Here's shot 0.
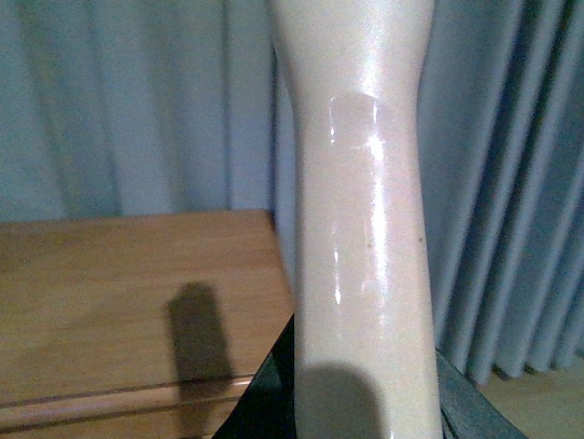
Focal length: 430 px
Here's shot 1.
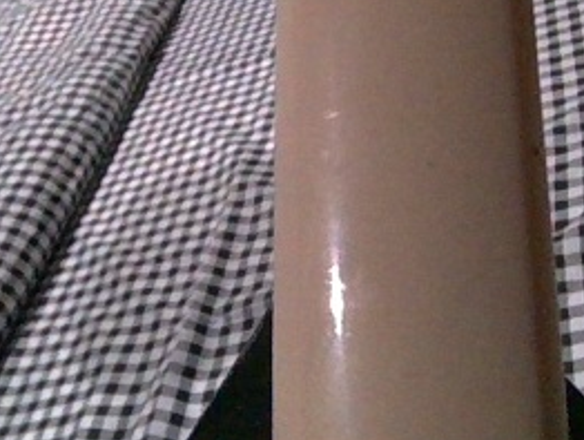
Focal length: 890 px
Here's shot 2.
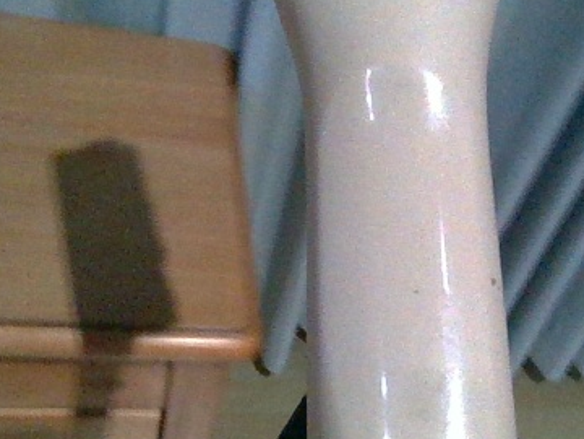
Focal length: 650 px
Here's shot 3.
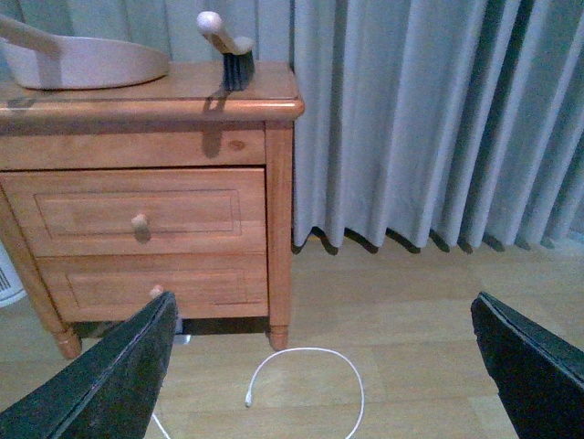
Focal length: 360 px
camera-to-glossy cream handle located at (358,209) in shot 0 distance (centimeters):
7.1
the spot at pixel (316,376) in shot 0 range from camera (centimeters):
6.6
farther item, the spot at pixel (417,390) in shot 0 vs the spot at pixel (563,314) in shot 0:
spot at pixel (563,314) in shot 0
